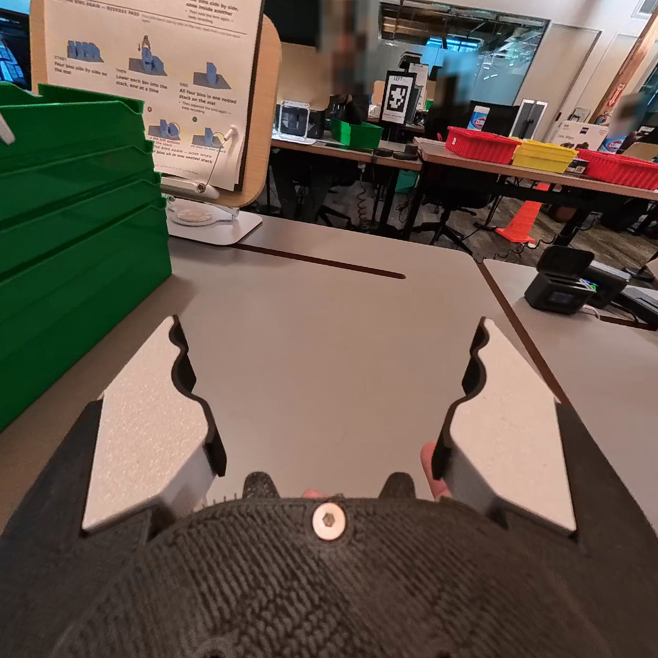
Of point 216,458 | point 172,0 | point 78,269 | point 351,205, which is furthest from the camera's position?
point 351,205

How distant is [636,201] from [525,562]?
5.37 metres

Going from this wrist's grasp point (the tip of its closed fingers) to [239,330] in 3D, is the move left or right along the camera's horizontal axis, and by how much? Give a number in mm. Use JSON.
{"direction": "left", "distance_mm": 106}

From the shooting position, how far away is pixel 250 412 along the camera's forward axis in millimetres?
247

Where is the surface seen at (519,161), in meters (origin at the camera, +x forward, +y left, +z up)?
(1.441, -0.995, 0.875)

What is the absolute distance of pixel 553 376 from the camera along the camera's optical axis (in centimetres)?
34.1

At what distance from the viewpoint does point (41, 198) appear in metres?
0.20

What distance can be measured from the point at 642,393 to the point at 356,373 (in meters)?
0.36

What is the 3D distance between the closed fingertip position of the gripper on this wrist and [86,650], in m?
0.13

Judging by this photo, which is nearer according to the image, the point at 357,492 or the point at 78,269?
the point at 357,492

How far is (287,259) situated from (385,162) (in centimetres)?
126.1

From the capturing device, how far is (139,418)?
72mm

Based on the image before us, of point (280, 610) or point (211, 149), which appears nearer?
point (280, 610)

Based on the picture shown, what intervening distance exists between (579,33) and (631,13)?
0.67m

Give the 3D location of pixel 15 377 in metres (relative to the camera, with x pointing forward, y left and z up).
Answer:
(0.212, 0.241, -0.038)

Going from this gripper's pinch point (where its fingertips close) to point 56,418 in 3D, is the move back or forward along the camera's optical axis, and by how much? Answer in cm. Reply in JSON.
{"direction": "forward", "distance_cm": 6.9}

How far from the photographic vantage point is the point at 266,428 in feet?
0.78

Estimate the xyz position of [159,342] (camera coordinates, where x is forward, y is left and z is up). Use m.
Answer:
(0.101, 0.062, -0.005)

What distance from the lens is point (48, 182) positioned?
0.20m

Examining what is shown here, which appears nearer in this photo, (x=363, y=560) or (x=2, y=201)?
(x=363, y=560)

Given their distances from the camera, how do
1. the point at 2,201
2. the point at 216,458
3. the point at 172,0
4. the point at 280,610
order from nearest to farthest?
the point at 280,610
the point at 216,458
the point at 2,201
the point at 172,0

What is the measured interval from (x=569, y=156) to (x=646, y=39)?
217.73 inches

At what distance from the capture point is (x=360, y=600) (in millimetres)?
41

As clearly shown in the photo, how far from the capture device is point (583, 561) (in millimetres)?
48

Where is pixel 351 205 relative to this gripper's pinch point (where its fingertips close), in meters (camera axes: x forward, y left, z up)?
(2.822, -0.242, 1.320)

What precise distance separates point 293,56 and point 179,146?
1334 mm

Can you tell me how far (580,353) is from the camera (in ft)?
1.26
